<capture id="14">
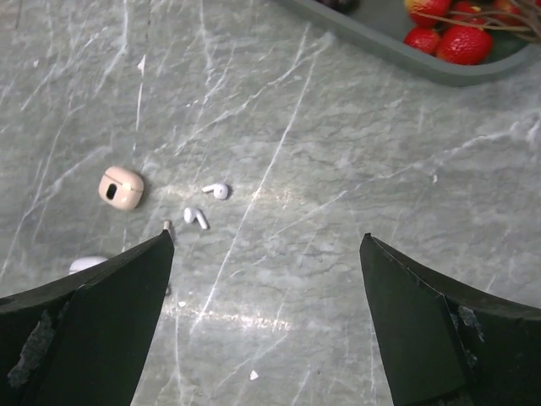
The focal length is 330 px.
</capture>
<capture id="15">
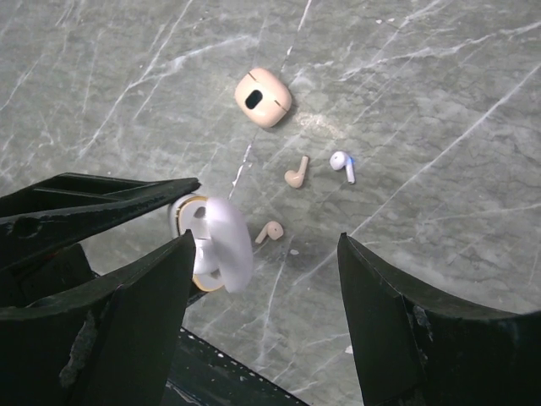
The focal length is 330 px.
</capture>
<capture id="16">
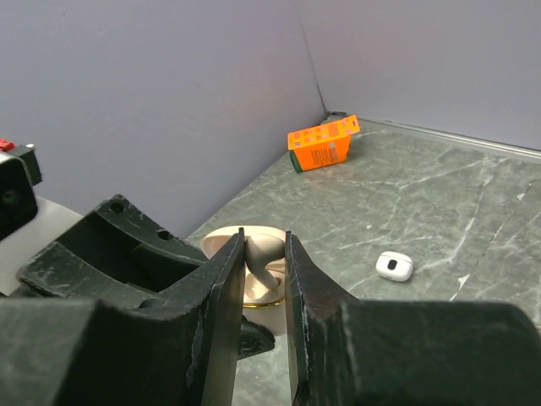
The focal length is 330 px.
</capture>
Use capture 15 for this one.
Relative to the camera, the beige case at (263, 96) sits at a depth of 30.5 cm.
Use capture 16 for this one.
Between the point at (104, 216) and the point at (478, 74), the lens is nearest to the point at (104, 216).
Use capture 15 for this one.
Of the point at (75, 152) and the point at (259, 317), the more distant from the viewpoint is the point at (75, 152).
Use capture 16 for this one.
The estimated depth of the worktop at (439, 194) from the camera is 61.0 cm.
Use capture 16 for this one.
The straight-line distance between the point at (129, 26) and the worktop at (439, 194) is 62.7 cm.
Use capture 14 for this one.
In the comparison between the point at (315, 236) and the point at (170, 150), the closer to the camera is the point at (315, 236).
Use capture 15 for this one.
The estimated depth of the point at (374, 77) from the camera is 30.1 cm.
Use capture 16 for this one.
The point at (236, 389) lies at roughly 47.6 cm from the camera.
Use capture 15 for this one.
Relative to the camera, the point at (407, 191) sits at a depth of 29.7 cm.
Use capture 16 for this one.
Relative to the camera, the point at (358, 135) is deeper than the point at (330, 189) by 10.8 cm.
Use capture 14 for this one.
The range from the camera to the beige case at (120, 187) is 37.4 cm.
